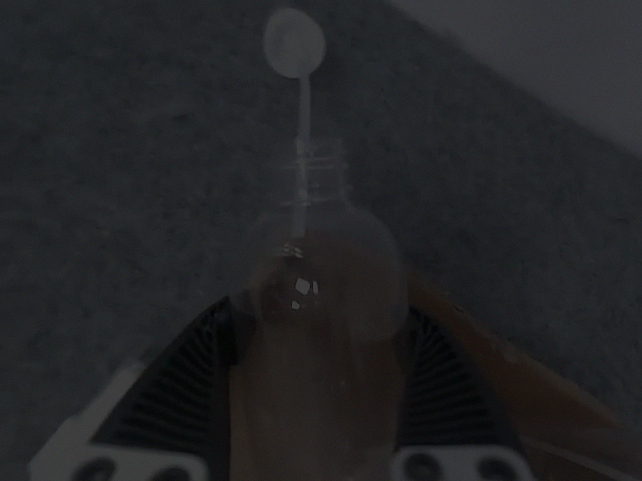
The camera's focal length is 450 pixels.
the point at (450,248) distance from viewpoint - 21.3 cm
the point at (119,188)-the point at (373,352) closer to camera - the point at (373,352)
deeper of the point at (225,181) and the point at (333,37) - the point at (333,37)
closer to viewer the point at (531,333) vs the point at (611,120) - the point at (531,333)
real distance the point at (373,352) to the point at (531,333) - 12.5 cm
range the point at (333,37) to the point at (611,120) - 15.8 cm
